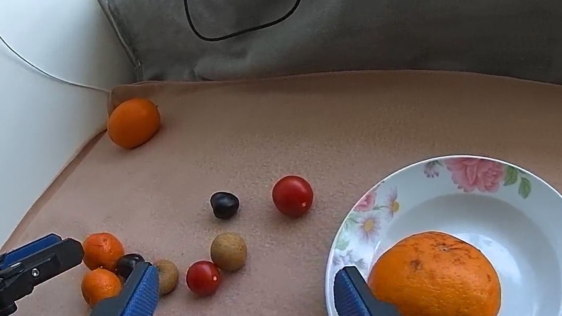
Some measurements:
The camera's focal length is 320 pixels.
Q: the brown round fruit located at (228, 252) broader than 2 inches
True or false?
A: false
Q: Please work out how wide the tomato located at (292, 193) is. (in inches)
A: 1.2 inches
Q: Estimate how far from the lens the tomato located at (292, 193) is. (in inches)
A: 9.6 inches
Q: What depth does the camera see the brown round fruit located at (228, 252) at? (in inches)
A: 8.9 inches
